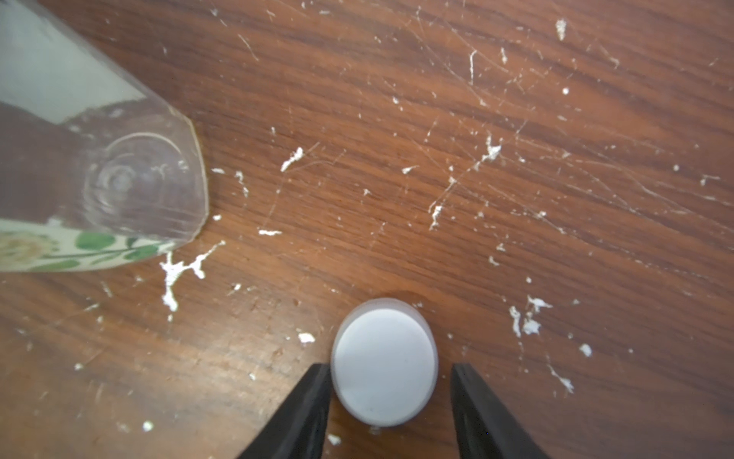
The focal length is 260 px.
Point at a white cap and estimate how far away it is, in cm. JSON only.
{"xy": [383, 354], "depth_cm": 10.0}
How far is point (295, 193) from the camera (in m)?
0.117
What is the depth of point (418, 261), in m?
0.113
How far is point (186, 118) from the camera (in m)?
0.119
